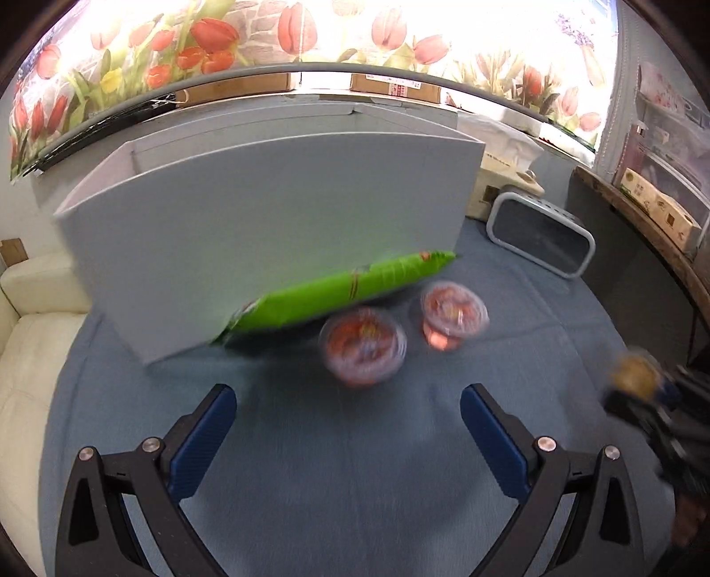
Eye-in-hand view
To reach the green snack bag @ 299,303, the speaker @ 523,223 would have to move horizontally in the image, toward the left.
toward the green snack bag @ 299,303, the camera-relative depth direction for the speaker @ 523,223: closer
